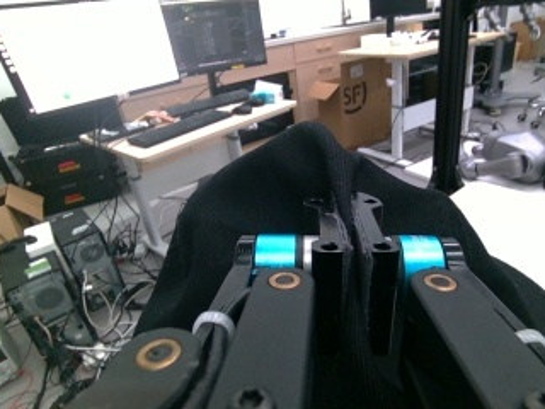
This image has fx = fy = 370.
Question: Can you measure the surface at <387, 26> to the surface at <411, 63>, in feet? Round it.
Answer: 2 ft

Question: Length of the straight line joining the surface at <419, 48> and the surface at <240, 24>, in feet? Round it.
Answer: 4 ft

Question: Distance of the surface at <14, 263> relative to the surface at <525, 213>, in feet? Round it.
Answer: 5 ft

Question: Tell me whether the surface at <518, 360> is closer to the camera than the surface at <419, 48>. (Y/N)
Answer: Y

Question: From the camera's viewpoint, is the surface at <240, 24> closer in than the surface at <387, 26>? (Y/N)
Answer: Y

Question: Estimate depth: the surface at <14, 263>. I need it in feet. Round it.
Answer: 4 ft

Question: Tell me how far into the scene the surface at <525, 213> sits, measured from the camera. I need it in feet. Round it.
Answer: 2 ft

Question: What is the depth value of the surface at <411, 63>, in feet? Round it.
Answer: 8 ft

